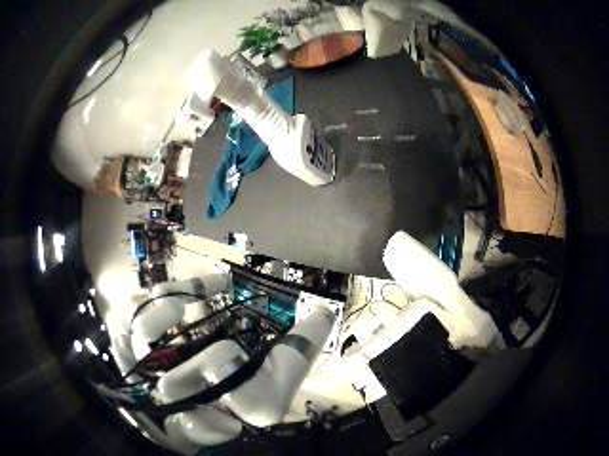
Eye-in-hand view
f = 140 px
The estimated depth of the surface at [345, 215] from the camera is 27.7 centimeters.
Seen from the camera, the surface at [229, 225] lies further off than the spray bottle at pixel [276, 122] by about 31.4 centimeters.
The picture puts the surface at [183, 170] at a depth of 99.4 centimeters.
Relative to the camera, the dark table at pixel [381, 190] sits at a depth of 24.5 centimeters.
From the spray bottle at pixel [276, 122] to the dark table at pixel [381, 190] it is 21.2 centimeters.
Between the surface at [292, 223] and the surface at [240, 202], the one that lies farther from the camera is the surface at [240, 202].
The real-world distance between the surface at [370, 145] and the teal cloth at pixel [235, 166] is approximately 37.9 centimeters.
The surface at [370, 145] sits 25.3 centimeters from the camera.
